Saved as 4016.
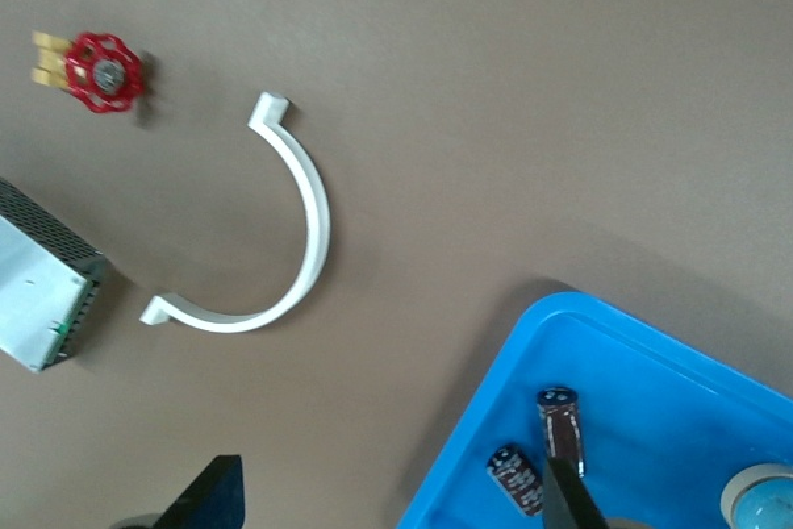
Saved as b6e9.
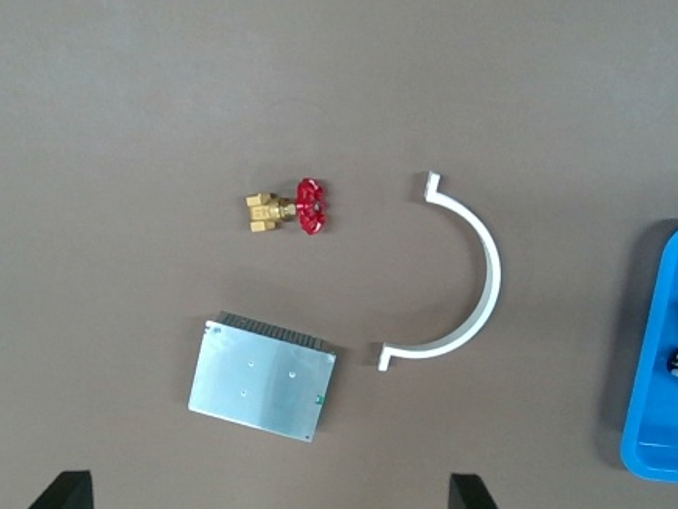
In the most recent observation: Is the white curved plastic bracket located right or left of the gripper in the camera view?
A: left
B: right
B
